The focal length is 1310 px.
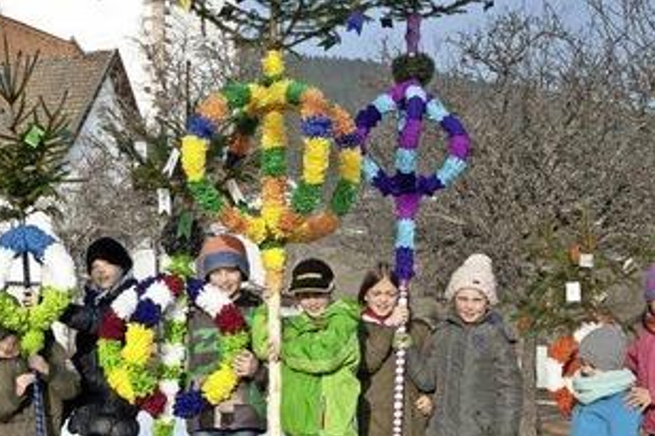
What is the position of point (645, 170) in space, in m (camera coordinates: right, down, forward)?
(3.68, -0.56, 15.51)

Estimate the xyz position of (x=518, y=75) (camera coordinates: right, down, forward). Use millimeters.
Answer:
(2554, -1923, 17802)

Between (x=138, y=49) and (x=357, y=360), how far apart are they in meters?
31.5

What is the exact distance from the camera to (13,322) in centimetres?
774

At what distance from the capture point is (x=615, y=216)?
15.6 m

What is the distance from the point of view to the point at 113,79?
3131cm

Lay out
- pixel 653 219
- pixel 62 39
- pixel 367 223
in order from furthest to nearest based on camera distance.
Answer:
pixel 62 39, pixel 367 223, pixel 653 219

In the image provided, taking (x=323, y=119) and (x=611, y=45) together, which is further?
(x=611, y=45)

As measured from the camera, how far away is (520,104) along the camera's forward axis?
16.8m

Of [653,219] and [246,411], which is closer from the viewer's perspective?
[246,411]

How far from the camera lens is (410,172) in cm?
799

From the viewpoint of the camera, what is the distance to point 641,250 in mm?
14224

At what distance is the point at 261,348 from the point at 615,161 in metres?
8.98

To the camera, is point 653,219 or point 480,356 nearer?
point 480,356

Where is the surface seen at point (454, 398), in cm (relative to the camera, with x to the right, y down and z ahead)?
(73, 105, 772)

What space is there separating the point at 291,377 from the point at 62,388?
1.47 meters

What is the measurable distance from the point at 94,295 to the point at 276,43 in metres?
2.06

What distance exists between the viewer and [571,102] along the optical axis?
54.6 feet

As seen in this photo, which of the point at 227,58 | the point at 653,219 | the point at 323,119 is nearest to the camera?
the point at 323,119

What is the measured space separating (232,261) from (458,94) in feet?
37.3

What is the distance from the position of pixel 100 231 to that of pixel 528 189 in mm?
11378

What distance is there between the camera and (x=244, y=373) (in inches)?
293

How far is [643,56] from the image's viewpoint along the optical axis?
1762cm
